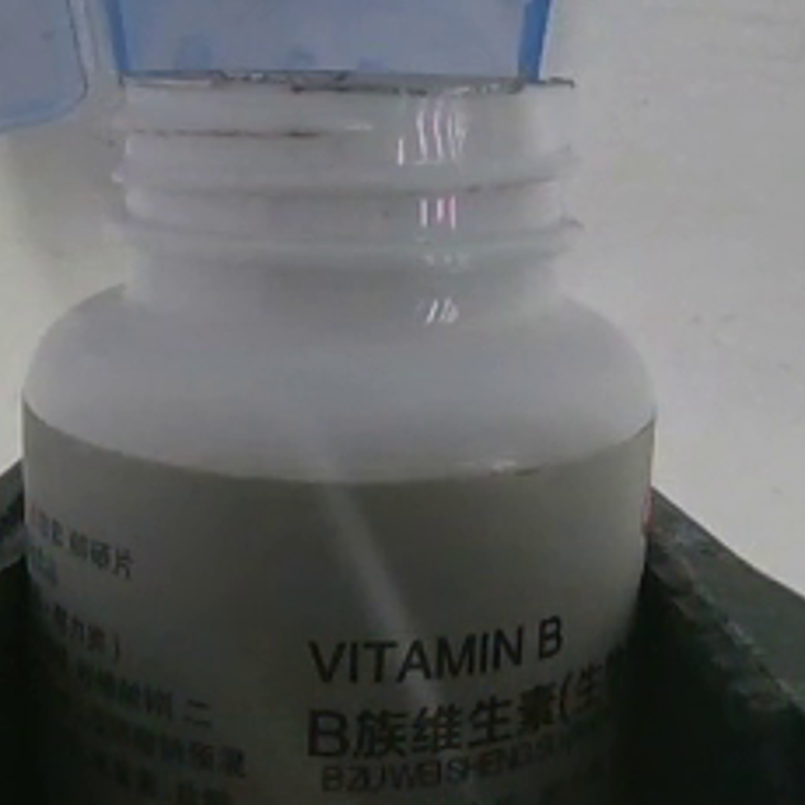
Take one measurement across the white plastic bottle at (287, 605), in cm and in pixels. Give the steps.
Actual size ≈ 4.4 cm
Opposite edges: (36, 605), (631, 605)
Size in pixels = 631 - 36 = 595 px
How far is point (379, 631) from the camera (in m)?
0.090
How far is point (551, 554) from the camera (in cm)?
9.4
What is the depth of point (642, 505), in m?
0.104
